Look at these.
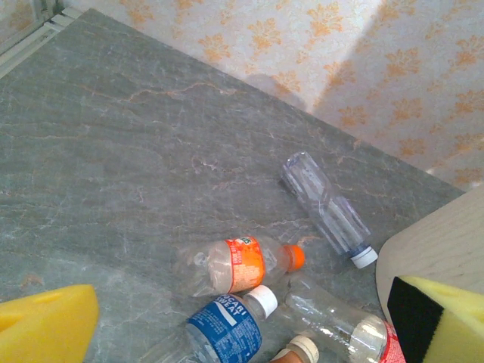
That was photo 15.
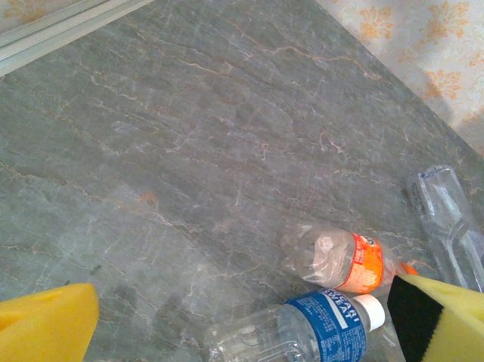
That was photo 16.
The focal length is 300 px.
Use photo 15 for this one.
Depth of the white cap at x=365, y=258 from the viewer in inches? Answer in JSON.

{"estimate_in": 15.5}

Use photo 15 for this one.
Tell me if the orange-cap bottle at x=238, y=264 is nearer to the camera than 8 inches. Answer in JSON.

{"estimate": false}

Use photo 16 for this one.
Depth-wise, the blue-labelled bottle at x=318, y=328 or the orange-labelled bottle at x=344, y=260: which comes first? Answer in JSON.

{"estimate": "blue-labelled bottle"}

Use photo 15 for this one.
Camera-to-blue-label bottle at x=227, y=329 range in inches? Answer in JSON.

{"estimate_in": 10.3}

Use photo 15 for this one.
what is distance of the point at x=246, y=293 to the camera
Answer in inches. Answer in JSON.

{"estimate_in": 12.5}

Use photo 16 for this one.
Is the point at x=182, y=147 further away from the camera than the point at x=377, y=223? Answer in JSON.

{"estimate": false}

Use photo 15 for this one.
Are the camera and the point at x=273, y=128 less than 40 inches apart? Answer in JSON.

{"estimate": true}

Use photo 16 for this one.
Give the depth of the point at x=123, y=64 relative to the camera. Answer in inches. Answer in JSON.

{"estimate_in": 12.4}

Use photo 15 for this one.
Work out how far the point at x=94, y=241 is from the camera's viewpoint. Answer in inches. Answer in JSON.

{"estimate_in": 12.6}

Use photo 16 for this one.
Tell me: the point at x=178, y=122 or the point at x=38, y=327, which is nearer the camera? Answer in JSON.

{"estimate": "point at x=38, y=327"}

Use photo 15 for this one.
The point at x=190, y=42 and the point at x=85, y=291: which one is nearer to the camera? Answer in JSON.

{"estimate": "point at x=85, y=291"}

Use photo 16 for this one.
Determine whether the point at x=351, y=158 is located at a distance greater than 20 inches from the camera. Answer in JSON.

{"estimate": false}

